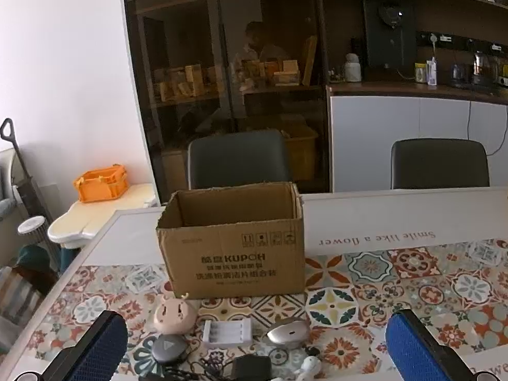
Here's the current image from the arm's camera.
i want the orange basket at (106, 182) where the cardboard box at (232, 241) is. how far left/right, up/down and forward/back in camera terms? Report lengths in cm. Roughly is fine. Right by 81 centimetres, down by 25 centimetres, back by 116 centimetres
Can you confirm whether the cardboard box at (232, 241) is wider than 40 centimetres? No
